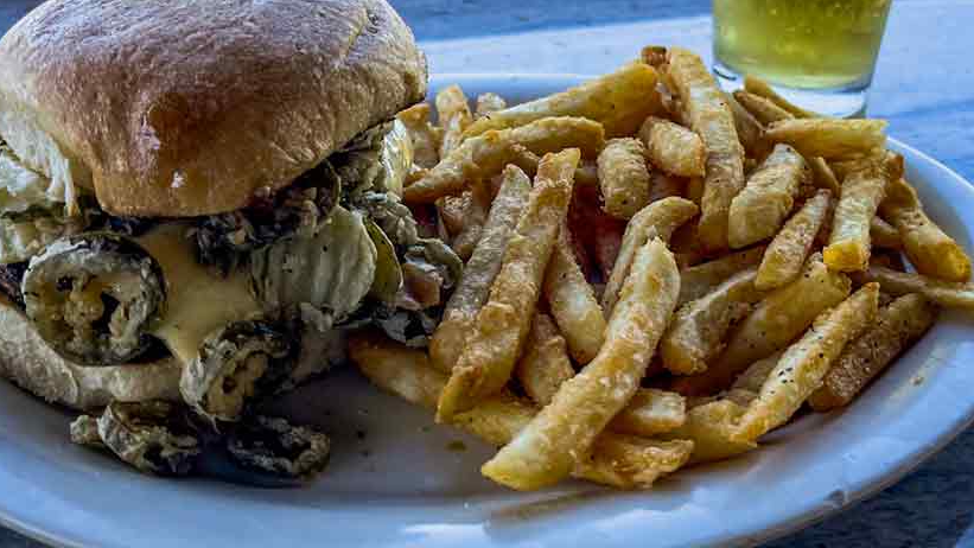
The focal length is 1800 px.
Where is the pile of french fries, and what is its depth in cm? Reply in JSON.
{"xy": [662, 273], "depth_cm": 45.8}
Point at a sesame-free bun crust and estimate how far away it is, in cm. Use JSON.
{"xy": [196, 78], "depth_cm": 44.6}
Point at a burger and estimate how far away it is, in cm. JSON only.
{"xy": [193, 201], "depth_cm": 44.2}
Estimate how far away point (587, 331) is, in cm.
45.4
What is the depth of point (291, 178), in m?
0.45
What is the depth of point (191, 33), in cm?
45.5
